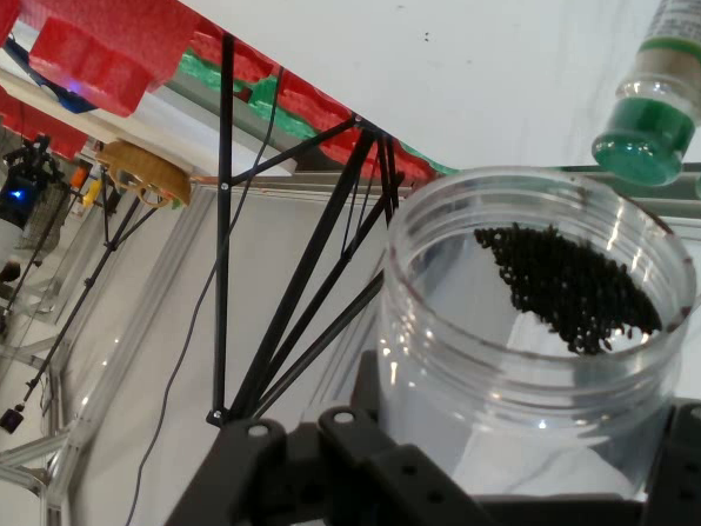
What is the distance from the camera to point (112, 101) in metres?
0.764

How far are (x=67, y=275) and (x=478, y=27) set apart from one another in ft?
13.156

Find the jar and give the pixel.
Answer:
(528, 340)

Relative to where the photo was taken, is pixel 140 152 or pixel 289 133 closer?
pixel 289 133

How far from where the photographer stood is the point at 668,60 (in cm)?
28.9

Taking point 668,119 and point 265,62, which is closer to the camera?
point 668,119

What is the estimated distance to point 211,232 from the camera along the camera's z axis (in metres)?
2.618

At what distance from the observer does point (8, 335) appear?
407.2 centimetres

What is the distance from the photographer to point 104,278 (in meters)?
3.508

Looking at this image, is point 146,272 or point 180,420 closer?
point 180,420

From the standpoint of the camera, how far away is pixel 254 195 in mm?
2202

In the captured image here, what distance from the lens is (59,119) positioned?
2369mm

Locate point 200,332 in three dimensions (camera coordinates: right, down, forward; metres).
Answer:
(-0.457, 0.212, 2.171)

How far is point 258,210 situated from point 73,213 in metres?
2.400

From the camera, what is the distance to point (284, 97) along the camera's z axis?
3.455 feet

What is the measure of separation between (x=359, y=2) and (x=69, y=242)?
3.964 metres

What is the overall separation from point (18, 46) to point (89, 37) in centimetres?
69.8

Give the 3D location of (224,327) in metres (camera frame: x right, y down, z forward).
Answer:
(-0.163, 0.083, 0.915)
